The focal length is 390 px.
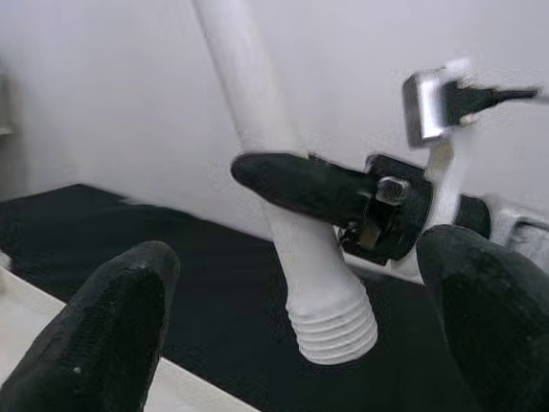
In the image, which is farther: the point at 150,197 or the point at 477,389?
the point at 150,197

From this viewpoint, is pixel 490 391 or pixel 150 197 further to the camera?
pixel 150 197

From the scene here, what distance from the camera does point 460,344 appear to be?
0.252ft

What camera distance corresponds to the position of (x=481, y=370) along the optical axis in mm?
70

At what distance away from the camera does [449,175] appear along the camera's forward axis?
190 millimetres

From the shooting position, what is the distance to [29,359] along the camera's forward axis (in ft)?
0.210

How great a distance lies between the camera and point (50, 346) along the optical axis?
0.062 metres

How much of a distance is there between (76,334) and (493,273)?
0.244 ft

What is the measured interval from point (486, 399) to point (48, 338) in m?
0.076

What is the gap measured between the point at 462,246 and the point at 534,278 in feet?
0.053

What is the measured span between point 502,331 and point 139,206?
824 millimetres

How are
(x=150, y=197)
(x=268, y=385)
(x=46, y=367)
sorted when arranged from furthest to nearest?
(x=150, y=197) > (x=268, y=385) > (x=46, y=367)

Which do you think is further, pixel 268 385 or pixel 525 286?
pixel 268 385

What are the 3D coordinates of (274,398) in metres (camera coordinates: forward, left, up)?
(0.345, 0.000, -0.170)

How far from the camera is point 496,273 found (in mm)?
73

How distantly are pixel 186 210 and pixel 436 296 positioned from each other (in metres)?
0.781

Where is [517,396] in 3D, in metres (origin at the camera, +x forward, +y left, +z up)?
(0.062, -0.039, -0.030)

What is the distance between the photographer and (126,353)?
6.7 centimetres

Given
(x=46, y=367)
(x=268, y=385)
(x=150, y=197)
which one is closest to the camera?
(x=46, y=367)

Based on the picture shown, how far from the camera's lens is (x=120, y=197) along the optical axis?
0.855m

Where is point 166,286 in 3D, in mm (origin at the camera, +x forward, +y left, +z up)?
(87, 24, -18)

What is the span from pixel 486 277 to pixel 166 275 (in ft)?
0.216

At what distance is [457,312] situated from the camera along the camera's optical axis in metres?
0.079
